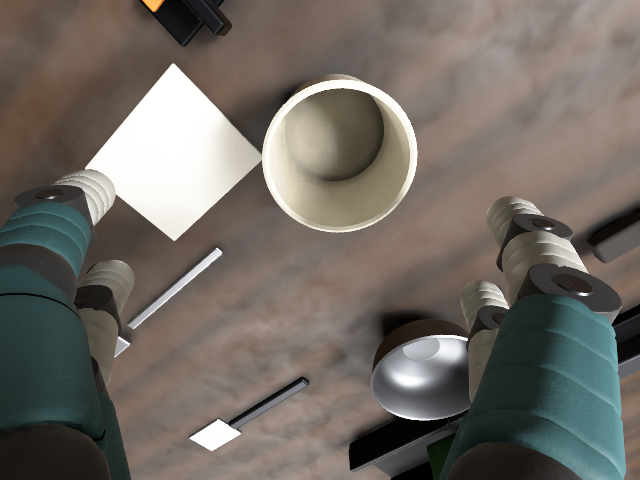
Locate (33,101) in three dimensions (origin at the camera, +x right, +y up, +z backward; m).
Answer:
(-0.165, 0.080, -0.204)

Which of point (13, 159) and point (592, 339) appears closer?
point (592, 339)

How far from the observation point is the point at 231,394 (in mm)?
328

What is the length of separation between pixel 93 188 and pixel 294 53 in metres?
0.130

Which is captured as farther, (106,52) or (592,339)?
(106,52)

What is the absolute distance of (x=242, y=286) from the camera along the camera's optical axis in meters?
0.268

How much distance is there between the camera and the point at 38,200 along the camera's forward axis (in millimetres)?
95

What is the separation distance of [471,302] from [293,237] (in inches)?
5.43

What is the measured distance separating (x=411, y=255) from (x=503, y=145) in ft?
0.301

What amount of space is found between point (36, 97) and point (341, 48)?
0.176 metres

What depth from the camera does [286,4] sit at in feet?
0.595

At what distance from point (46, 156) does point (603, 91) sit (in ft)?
1.096

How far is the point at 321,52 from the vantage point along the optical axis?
19.2 centimetres

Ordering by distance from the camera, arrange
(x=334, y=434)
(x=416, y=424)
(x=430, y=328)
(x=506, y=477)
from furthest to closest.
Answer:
(x=334, y=434), (x=416, y=424), (x=430, y=328), (x=506, y=477)

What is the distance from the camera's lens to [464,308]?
0.455ft

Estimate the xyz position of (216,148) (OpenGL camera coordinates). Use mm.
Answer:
(-63, 56, -215)

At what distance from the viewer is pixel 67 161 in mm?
221

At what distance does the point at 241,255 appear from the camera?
0.835 feet

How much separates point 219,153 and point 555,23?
0.198 meters

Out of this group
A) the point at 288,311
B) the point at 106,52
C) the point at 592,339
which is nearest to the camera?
the point at 592,339

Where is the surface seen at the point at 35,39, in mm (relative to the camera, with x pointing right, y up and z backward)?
(-152, 107, -189)

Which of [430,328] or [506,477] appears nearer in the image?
[506,477]

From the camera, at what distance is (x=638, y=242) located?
232 mm
